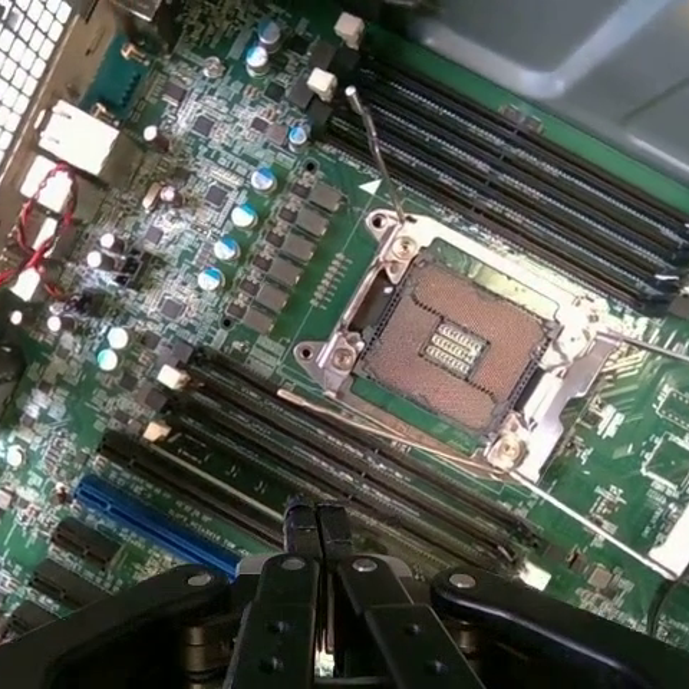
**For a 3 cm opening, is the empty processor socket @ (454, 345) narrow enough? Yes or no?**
no

